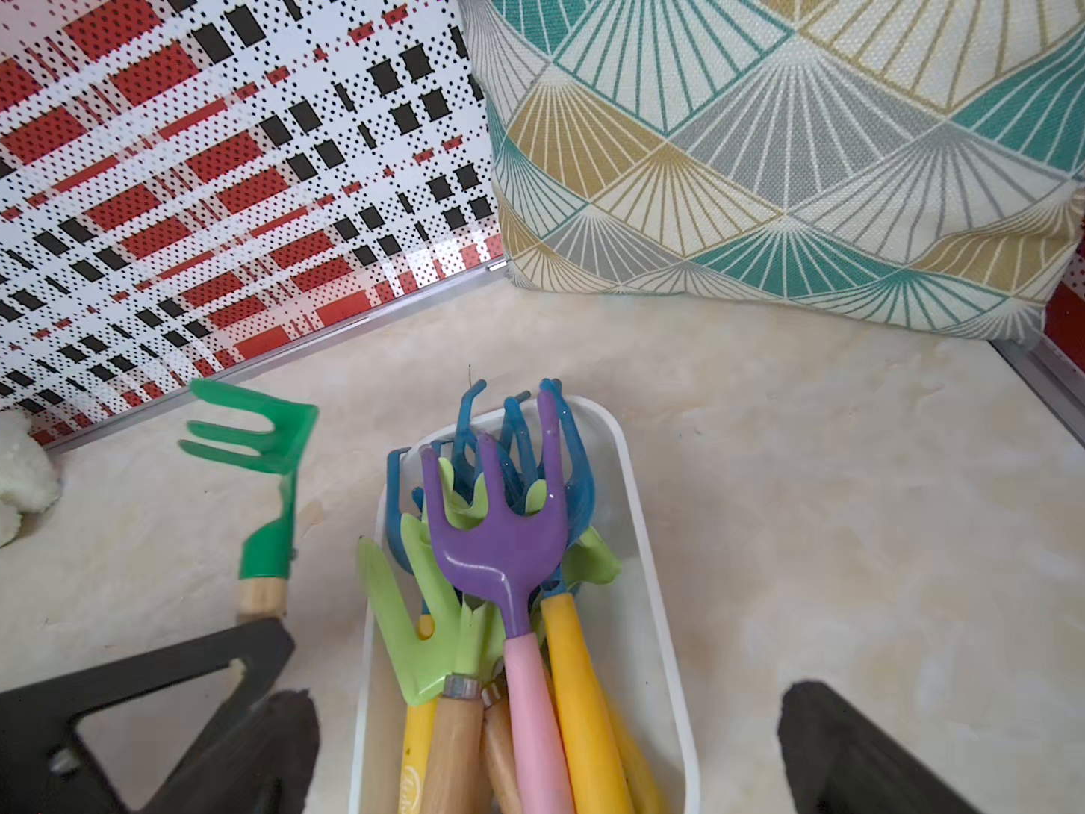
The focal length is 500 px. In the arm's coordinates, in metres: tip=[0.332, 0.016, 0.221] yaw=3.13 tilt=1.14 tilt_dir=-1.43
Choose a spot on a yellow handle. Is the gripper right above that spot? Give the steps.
Yellow handle: pixel (591, 744)
Spot straight below the gripper: (663, 803)
Offset right in the image ~ -0.026 m
Offset up in the image ~ 0.019 m
Image right, in the arm's axes = (cos(yaw), sin(yaw)) = (cos(3.13), sin(3.13)) = (-1.000, 0.012)
Image up, in the arm's axes = (-sin(yaw), cos(yaw)) = (-0.012, -1.000)
Move = offset right * image right + offset up * image up = -0.026 * (-1.000, 0.012) + 0.019 * (-0.012, -1.000) = (0.026, -0.019) m
Target = tip + move = (0.332, 0.016) + (0.026, -0.019) = (0.358, -0.003) m
Distance to move = sqrt(0.026**2 + (-0.019)**2) = 0.032 m
Lined up (within 0.02 m)? 0.032 >= 0.02, so no
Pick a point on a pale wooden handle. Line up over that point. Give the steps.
Pale wooden handle: pixel (501, 767)
Spot straight below the gripper: (663, 803)
Offset right in the image ~ -0.074 m
Offset up in the image ~ 0.013 m
Image right, in the arm's axes = (cos(yaw), sin(yaw)) = (cos(3.13), sin(3.13)) = (-1.000, 0.012)
Image up, in the arm's axes = (-sin(yaw), cos(yaw)) = (-0.012, -1.000)
Move = offset right * image right + offset up * image up = -0.074 * (-1.000, 0.012) + 0.013 * (-0.012, -1.000) = (0.074, -0.014) m
Target = tip + move = (0.332, 0.016) + (0.074, -0.014) = (0.406, 0.002) m
Distance to move = sqrt(0.074**2 + (-0.014)**2) = 0.075 m
Already lined up (within 0.02 m)? 0.075 >= 0.02, so no
